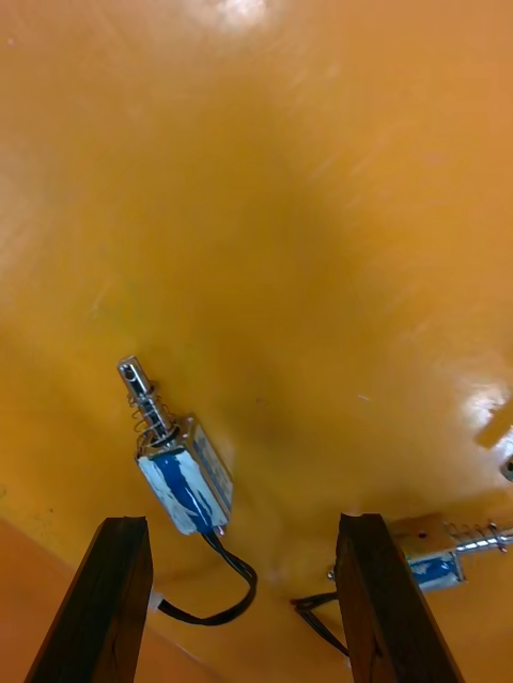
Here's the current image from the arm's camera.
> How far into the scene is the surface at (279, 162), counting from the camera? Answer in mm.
approximately 88 mm
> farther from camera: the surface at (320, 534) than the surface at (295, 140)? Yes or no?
yes
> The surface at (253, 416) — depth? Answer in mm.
approximately 116 mm
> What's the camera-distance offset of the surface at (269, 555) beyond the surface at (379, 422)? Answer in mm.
approximately 24 mm
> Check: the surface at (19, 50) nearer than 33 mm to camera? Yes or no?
no
